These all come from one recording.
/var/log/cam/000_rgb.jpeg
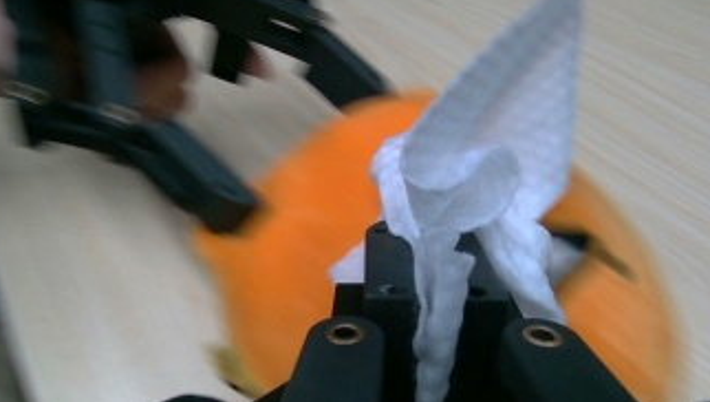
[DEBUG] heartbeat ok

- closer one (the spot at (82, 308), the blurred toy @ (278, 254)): blurred toy @ (278, 254)
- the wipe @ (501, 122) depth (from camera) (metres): 0.098
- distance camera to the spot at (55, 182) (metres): 0.269
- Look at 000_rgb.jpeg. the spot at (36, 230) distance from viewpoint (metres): 0.245
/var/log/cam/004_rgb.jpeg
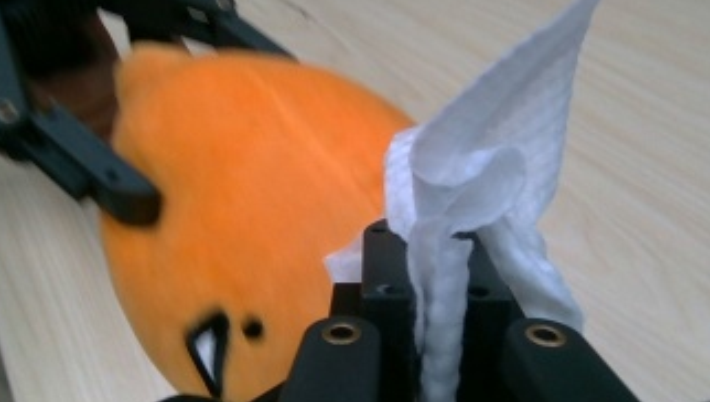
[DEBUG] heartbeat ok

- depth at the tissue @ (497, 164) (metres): 0.094
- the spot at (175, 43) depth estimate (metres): 0.200
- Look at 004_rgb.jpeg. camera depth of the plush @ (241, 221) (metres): 0.115
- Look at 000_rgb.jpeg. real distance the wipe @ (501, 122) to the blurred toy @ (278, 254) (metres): 0.063
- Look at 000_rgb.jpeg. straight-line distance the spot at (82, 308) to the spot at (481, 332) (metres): 0.199
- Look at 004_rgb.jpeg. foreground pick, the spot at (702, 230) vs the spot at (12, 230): spot at (702, 230)
